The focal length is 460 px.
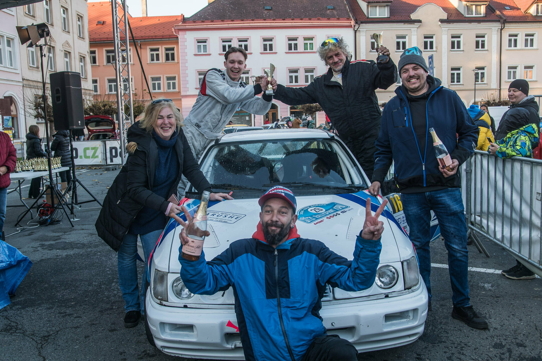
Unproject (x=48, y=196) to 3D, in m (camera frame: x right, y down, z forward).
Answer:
(-3.91, 0.28, 7.94)

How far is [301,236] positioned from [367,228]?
793mm

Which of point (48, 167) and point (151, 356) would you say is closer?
point (151, 356)

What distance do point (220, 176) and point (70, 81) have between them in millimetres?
6396

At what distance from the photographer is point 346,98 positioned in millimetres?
4186

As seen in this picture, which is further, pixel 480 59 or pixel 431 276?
pixel 480 59

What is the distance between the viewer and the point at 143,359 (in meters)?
2.90

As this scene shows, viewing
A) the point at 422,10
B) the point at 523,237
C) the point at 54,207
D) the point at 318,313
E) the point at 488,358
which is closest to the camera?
the point at 318,313

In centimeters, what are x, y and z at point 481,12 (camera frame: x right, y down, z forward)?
(1860, -1482, 4095)

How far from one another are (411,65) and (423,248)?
1338 millimetres

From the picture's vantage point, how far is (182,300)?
8.18 ft

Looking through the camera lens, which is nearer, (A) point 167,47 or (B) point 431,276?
(B) point 431,276

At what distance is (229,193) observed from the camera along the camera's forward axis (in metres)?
3.49

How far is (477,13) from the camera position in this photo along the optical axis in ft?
134

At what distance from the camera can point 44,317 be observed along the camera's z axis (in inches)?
143

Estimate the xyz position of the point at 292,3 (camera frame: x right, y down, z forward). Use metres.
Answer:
(1.88, -15.62, 40.57)

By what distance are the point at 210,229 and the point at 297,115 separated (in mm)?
37554

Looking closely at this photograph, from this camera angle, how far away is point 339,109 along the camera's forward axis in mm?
4258

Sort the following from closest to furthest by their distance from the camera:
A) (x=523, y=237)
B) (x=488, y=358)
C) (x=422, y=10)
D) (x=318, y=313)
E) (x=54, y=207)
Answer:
(x=318, y=313)
(x=488, y=358)
(x=523, y=237)
(x=54, y=207)
(x=422, y=10)

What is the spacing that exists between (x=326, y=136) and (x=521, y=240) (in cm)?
193

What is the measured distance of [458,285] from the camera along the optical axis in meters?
3.31

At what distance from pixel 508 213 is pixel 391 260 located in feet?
7.47

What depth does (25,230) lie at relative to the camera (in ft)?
22.9
